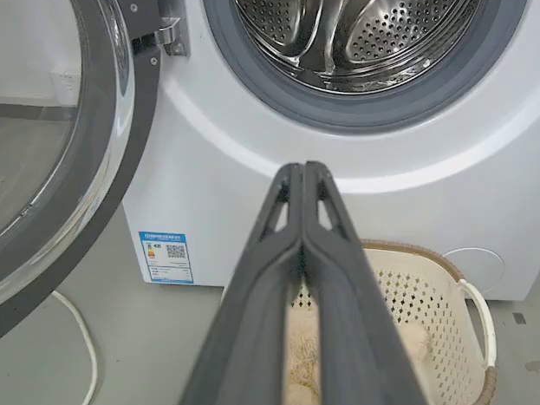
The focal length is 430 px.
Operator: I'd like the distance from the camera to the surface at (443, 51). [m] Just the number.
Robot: 0.471
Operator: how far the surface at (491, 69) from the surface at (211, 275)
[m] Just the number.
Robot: 0.491
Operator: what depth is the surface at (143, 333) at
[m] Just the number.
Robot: 0.682
